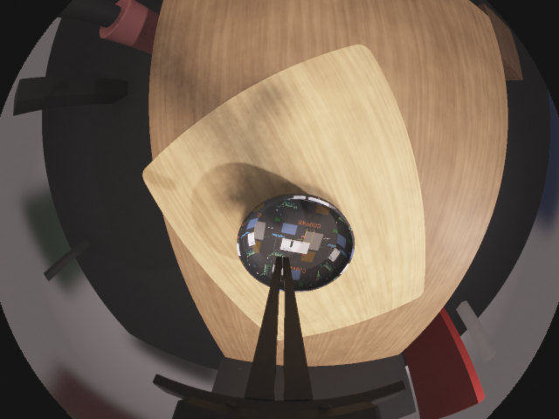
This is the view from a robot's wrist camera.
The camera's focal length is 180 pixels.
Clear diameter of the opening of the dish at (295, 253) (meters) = 0.129
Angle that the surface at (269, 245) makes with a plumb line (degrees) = 90
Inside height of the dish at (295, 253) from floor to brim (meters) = 0.030
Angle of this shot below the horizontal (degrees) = 66
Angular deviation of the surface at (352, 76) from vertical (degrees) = 90
